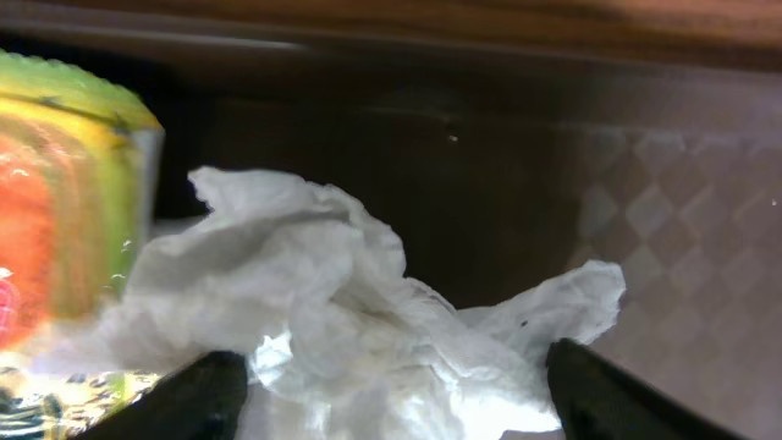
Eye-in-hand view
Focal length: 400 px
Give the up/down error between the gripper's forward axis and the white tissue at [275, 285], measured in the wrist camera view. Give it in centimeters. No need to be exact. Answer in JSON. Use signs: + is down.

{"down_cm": -2}

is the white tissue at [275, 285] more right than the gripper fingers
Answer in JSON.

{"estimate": false}

